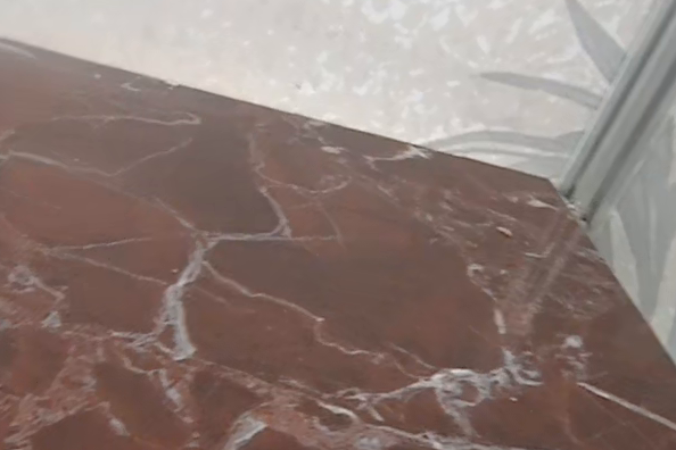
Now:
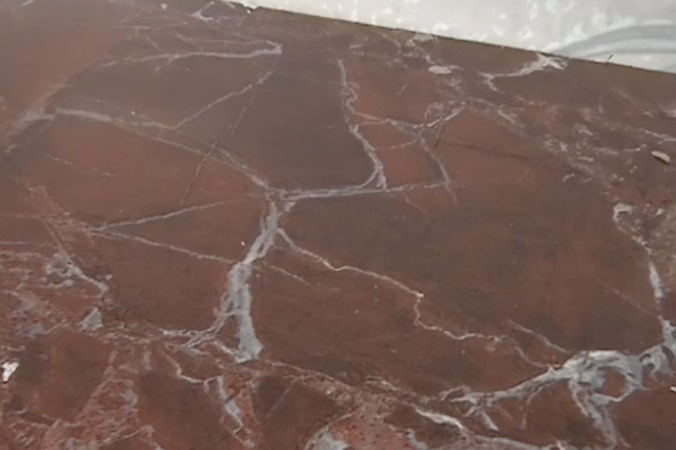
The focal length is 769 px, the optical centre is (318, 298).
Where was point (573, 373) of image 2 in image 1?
[438, 383]
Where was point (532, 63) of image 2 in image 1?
[404, 151]
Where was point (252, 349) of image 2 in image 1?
[186, 350]
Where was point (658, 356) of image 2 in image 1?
[501, 375]
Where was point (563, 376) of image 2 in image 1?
[431, 385]
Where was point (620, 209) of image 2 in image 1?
[473, 267]
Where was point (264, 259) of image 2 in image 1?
[193, 283]
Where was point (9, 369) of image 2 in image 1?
out of view
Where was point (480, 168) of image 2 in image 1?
[365, 228]
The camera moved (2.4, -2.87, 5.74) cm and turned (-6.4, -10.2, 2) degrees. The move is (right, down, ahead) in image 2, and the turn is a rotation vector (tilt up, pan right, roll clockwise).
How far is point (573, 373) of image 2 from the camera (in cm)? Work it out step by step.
Match in image 1: (438, 383)
Lens distortion: small
Corrected for the turn = (438, 383) rotated by (6.4, 10.2, -2) degrees = (584, 292)
Shift in y = 292 - 373 = -81 px
Pixels from centre = 292 - 298 = -6 px
Depth = (focal length * move down - pixels from centre * move ahead) / shift = (769 * (-2.87) - (-6) * 5.74) / (-81) = (-2207.03 - (-34.44)) / (-81) = -2172.59 / (-81) = 26.8 cm
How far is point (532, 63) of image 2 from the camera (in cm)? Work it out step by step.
Match in image 1: (404, 151)
Lens distortion: small, but non-square pixels can throw off triangulation
Estimated depth ~ 41.3 cm
